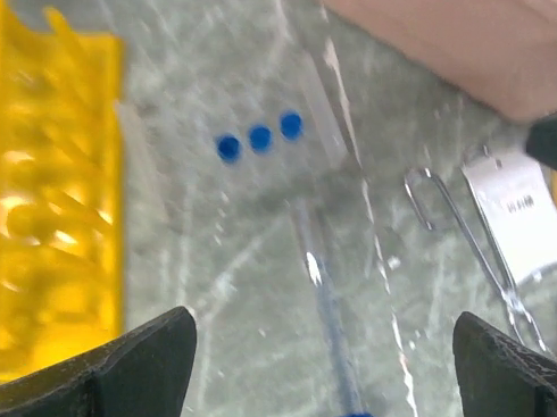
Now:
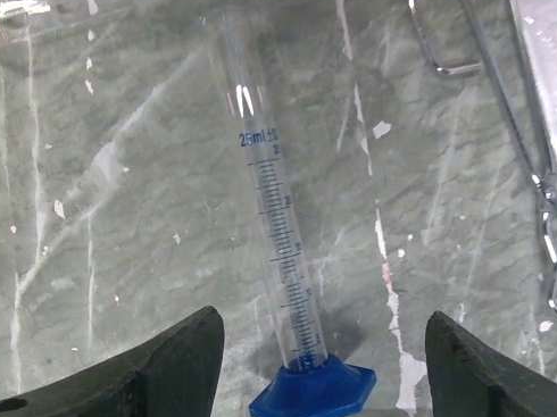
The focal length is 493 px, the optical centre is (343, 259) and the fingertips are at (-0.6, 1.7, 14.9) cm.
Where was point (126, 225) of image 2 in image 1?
[231, 324]
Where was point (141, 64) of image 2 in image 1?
[248, 227]
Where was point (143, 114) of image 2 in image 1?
[247, 256]
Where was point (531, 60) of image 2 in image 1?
[486, 216]
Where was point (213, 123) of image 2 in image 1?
[288, 260]
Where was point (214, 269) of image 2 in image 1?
[285, 354]
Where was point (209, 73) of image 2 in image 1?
[288, 232]
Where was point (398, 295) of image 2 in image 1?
[411, 376]
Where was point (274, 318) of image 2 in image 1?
[326, 390]
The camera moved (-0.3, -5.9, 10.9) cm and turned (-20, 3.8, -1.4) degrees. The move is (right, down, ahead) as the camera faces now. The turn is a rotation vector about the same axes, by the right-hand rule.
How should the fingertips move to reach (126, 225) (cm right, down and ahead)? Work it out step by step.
Match in image 1: (231, 324)
Lens distortion: small
Without the rotation = (231, 324) rotated by (20, -3.8, 1.4) degrees = (194, 146)
Parallax in y = 146 - 225 = -79 px
Pixels from centre = 146 - 259 = -113 px
Depth = (focal length · move down - pixels from centre · move ahead) / parallax = (493 · (-5.9) - (-113) · 10.9) / (-79) = (-2908.7 - (-1231.7)) / (-79) = -1677 / (-79) = 21.2 cm
Right of the camera = (x - centre x) · depth / focal length = (126 - 343) · 21.2 / 493 = -9.3 cm
Down from the camera = (y - centre y) · depth / focal length = (225 - 259) · 21.2 / 493 = -1.5 cm
From the fingertips = (right, down, depth) - fingertips = (-9.3, -1.5, 21.2) - (-0.6, 1.7, 14.9) = (-8.7, -3.2, 6.3) cm
If I closed now, would that point be between the fingertips? no
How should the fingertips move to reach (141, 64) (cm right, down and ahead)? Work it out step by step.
Match in image 1: (248, 227)
Lens distortion: small
Without the rotation = (248, 227) rotated by (20, -3.8, 1.4) degrees = (206, 37)
Parallax in x = 206 - 141 = 65 px
Pixels from centre = 206 - 343 = -137 px
Depth = (focal length · move right - pixels from centre · move ahead) / parallax = (493 · (-0.3) - (-137) · 10.9) / 65 = (-147.9 - (-1493.3)) / 65 = 1345.4 / 65 = 20.7 cm
Right of the camera ≈ -8.5 cm
Down from the camera ≈ -8.3 cm
From the fingertips = (right, down, depth) - fingertips = (-8.5, -8.3, 20.7) - (-0.6, 1.7, 14.9) = (-7.9, -10.0, 5.8) cm
If I closed now, would that point be between the fingertips? no
